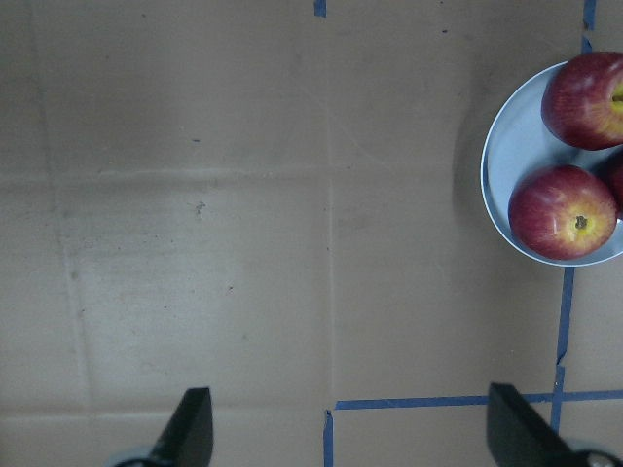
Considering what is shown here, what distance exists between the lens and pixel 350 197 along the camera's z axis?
0.424 metres

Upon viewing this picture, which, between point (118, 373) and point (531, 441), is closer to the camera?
point (531, 441)

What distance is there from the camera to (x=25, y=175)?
41.3 centimetres

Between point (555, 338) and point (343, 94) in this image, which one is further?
point (555, 338)

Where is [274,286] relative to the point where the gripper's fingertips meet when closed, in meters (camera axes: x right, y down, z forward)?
(-0.050, -0.008, 0.279)

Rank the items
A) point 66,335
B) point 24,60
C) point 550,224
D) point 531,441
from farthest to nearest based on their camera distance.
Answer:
point 66,335
point 24,60
point 550,224
point 531,441

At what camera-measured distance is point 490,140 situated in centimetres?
40.6

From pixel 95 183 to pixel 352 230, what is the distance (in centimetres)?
24.2

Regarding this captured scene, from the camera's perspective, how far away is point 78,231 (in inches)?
16.70

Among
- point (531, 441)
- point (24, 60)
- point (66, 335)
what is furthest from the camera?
point (66, 335)

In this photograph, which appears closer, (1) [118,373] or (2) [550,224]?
(2) [550,224]

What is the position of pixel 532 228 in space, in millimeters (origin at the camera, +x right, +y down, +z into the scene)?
(184, -6, 377)

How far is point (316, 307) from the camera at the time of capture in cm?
44.5

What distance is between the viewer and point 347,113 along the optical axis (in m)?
0.409

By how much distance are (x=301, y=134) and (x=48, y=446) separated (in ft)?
1.352

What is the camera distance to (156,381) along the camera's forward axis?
17.95 inches

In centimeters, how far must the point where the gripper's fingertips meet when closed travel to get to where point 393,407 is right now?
33.8

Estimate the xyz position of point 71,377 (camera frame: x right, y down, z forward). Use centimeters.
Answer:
(-24.2, 14.3, 45.2)

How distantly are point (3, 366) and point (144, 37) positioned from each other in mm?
349

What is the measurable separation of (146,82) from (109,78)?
0.106 feet

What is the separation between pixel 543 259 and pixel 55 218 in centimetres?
45.6

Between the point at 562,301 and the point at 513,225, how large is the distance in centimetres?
11.4

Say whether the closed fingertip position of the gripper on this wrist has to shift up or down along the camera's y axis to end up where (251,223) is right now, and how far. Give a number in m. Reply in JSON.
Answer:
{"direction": "up", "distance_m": 0.069}

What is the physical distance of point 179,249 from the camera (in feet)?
1.411

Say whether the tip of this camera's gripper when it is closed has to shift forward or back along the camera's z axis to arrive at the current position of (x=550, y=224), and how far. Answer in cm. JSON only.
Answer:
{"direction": "forward", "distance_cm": 20.4}

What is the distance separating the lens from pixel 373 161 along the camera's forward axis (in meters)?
0.418

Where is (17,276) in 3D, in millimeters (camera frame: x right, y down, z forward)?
(-283, 40, 431)
